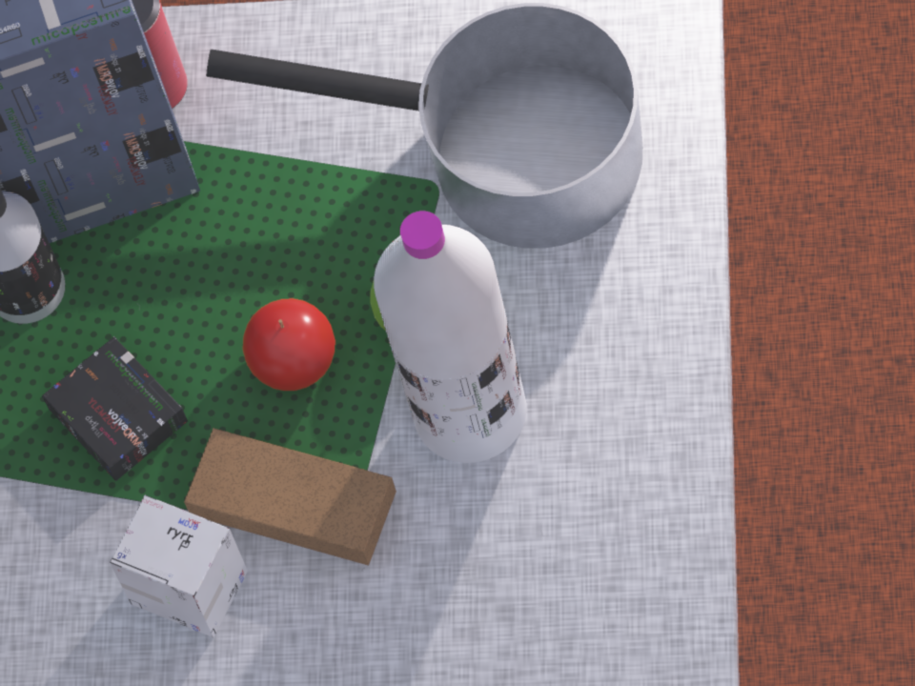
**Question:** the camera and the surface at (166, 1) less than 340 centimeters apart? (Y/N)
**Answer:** N

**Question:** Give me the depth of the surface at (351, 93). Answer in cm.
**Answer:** Looks like 308 centimeters.

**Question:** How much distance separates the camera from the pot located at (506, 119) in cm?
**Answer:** That's 317 centimeters.

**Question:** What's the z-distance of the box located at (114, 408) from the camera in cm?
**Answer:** It's about 307 centimeters away.

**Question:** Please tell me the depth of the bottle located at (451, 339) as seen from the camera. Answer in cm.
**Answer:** Roughly 285 centimeters from the viewpoint.

